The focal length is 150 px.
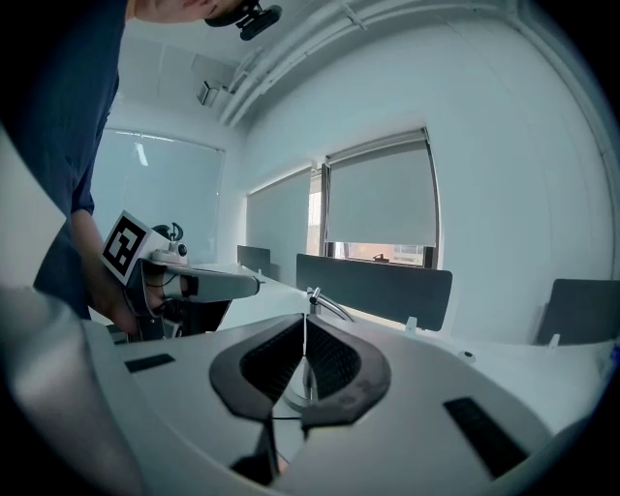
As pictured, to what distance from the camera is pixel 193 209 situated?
5.069 feet

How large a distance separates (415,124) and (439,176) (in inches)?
14.58

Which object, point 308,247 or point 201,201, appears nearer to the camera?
point 308,247

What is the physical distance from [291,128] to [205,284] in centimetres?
161.1

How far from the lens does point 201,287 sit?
0.120 meters

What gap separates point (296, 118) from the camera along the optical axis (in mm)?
1159

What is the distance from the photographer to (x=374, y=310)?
0.594 meters

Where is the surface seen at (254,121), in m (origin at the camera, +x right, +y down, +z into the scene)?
(-0.861, -1.944, 1.818)

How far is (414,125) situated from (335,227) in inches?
33.16

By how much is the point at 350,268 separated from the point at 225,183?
1981mm

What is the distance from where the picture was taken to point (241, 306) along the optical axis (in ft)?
2.251

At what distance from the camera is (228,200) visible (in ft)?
5.971

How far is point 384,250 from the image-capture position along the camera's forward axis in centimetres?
109.9

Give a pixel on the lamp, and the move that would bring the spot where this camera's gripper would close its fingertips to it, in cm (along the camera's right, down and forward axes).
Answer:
[325, 302], offset (3.6, 5.1, 14.7)

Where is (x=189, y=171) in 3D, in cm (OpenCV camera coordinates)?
(-152.9, -93.7, 144.7)

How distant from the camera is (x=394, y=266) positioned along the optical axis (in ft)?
1.786

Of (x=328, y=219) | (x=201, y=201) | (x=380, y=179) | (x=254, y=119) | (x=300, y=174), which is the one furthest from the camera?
(x=254, y=119)

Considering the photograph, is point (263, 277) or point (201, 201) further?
point (201, 201)
